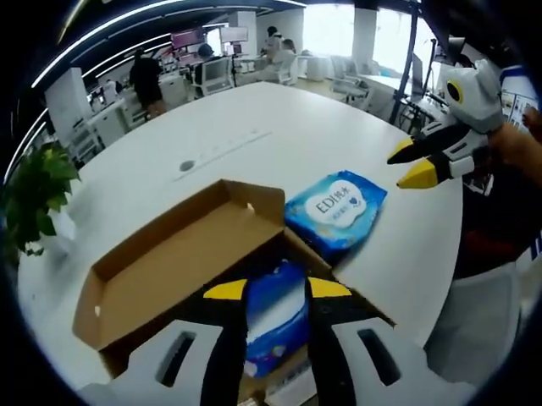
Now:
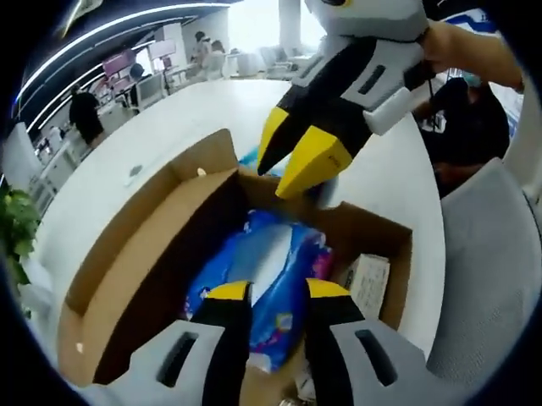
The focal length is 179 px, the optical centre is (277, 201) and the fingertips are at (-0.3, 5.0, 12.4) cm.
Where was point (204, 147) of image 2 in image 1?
[258, 191]
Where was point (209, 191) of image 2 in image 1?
[254, 244]
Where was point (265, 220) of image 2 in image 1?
[292, 272]
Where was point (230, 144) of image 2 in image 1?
[282, 205]
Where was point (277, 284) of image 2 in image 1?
[283, 327]
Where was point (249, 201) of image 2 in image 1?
[285, 254]
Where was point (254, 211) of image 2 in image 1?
[286, 261]
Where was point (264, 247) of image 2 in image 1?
[284, 296]
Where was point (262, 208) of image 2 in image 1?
[293, 261]
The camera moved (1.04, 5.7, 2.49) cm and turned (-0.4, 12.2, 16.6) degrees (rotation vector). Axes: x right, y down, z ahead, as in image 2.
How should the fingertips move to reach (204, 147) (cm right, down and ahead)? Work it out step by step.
Match in image 1: (258, 191)
Lens distortion: too large to triangulate
Depth ≈ 17.2 cm
Right of the camera ≈ -7.7 cm
Down from the camera ≈ -5.7 cm
Offset = (right, down, depth) − fingertips = (-7.7, -5.7, 17.2) − (-0.3, 5.0, 12.4) = (-7.4, -10.7, 4.8) cm
Would closing now pinch that exact spot? no
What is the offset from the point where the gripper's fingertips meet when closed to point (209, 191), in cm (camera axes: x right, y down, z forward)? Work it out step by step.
Match in image 1: (254, 244)
Lens distortion: small
Without the rotation = (254, 244) rotated by (0.4, -12.2, -16.6) degrees = (228, 255)
Shift in y = 255 − 191 = 64 px
Pixels from centre = 255 − 201 = 54 px
Depth = (focal length × move down − pixels from centre × move ahead) / shift = (179 × 5.7 − 54 × 2.49) / 64 = (1020.3 − 134.46) / 64 = 885.84 / 64 = 13.8 cm
Right of the camera ≈ -5.5 cm
Down from the camera ≈ -0.8 cm
Offset = (right, down, depth) − fingertips = (-5.5, -0.8, 13.8) − (-0.3, 5.0, 12.4) = (-5.2, -5.8, 1.4) cm
Would closing now pinch that exact spot? no
